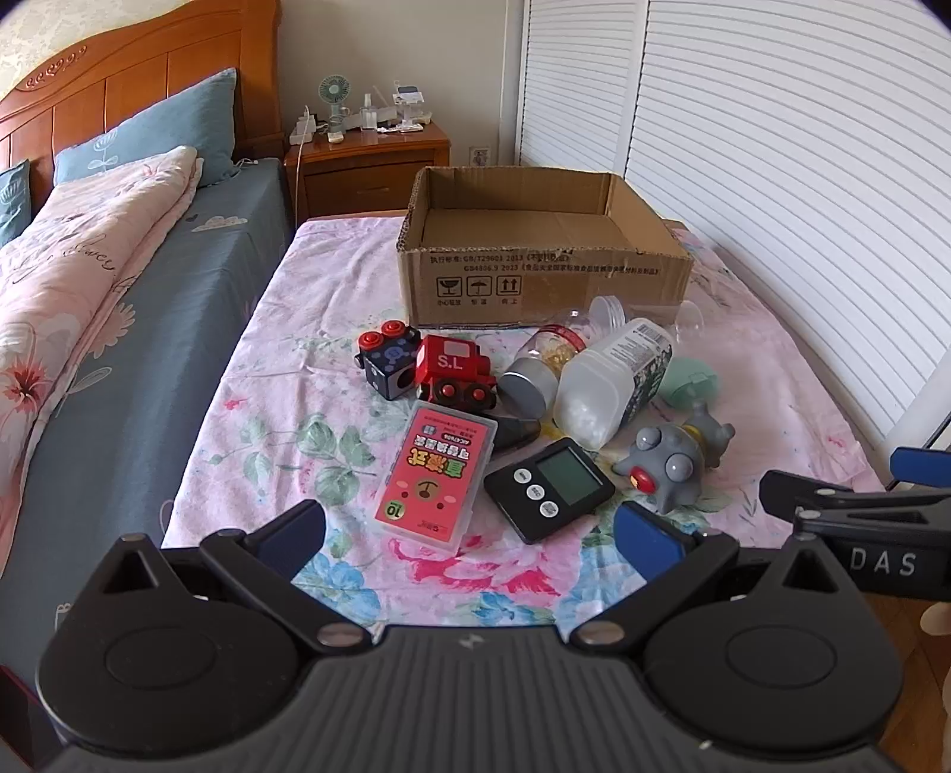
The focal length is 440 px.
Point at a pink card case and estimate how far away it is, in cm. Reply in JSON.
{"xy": [437, 482], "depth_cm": 25.1}
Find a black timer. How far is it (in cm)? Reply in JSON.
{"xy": [547, 488], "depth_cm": 26.0}
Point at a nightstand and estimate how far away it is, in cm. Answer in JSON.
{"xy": [369, 161], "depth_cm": 108.2}
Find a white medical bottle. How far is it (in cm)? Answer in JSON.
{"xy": [613, 381], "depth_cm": 25.0}
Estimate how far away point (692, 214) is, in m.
0.672
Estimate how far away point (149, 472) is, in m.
0.361
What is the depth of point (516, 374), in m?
0.283
